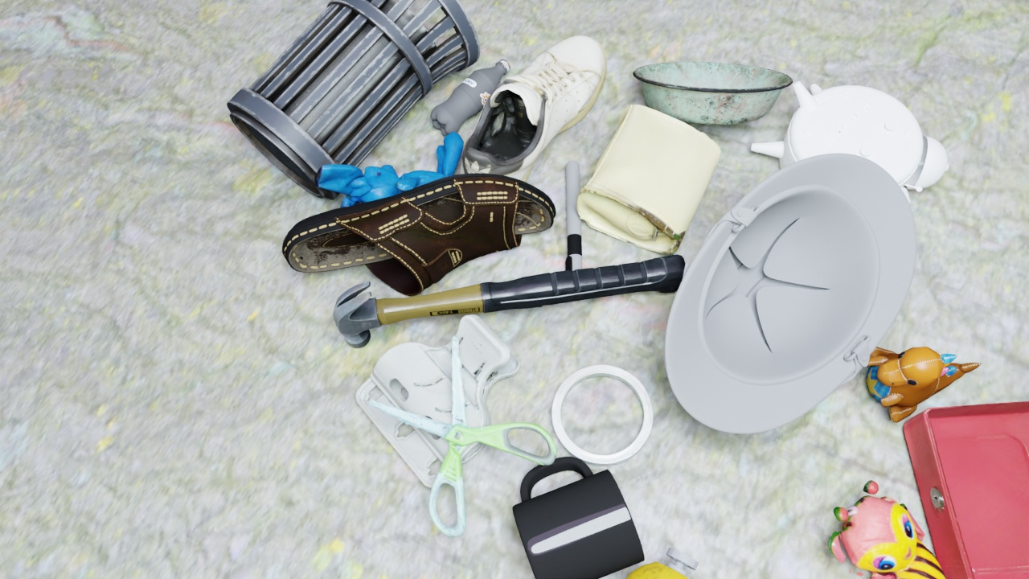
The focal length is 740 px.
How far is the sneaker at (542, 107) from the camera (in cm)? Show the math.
Edges: (593, 39), (464, 173)
Physical size across the line of sight ≈ 19.5 cm
Apparent size = sqrt((593 - 464)^2 + (173 - 39)^2) = 186 px
Depth = focal length * physical size / apparent size = 740 * 19.5 / 186 = 77.6 cm
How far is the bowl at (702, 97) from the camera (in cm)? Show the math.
Edges: (635, 78), (791, 78)
Physical size across the line of sight ≈ 16.0 cm
Apparent size = 791 - 635 = 156 px
Depth = focal length * physical size / apparent size = 740 * 16.0 / 156 = 75.9 cm
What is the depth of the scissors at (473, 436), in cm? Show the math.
Edges: (366, 400), (464, 525)
Physical size across the line of sight ≈ 13.8 cm
Apparent size = sqrt((464 - 366)^2 + (525 - 400)^2) = 159 px
Depth = focal length * physical size / apparent size = 740 * 13.8 / 159 = 64.2 cm
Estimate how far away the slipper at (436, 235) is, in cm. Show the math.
Edges: (298, 271), (550, 200)
Physical size across the line of sight ≈ 25.5 cm
Apparent size = sqrt((550 - 298)^2 + (271 - 200)^2) = 262 px
Depth = focal length * physical size / apparent size = 740 * 25.5 / 262 = 72.0 cm
